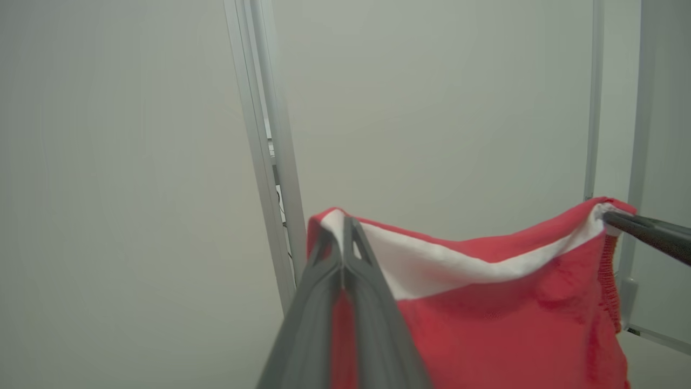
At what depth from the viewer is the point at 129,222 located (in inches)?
15.48

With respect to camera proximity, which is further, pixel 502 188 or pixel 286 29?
pixel 502 188

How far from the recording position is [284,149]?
48.2 centimetres

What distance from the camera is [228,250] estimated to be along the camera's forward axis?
46.4 cm

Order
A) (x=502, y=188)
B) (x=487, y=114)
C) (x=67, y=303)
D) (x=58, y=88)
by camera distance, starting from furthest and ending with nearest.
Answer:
(x=502, y=188) > (x=487, y=114) > (x=67, y=303) > (x=58, y=88)

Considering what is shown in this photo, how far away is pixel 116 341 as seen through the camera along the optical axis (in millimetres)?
407

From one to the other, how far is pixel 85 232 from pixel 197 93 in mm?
261

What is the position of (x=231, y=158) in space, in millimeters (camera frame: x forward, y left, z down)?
(445, 193, -82)

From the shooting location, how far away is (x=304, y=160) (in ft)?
1.59

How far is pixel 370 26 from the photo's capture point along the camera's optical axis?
450 mm

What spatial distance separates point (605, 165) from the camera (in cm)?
72.9

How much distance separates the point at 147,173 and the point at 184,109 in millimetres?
112

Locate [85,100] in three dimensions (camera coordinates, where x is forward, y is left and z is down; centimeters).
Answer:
(34.7, 35.9, -14.7)

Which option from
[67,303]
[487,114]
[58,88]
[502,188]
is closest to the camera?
[58,88]

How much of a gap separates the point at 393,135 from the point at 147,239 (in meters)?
0.46

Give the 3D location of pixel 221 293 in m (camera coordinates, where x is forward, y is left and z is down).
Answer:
(0.469, 0.222, 0.155)

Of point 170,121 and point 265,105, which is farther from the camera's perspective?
point 265,105

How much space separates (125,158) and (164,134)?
0.210 feet

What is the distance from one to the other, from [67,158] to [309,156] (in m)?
0.35

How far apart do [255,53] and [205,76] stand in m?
0.09

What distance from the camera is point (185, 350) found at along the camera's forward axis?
45.5 centimetres

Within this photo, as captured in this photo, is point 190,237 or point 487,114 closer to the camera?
point 190,237

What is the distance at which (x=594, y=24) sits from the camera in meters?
0.62
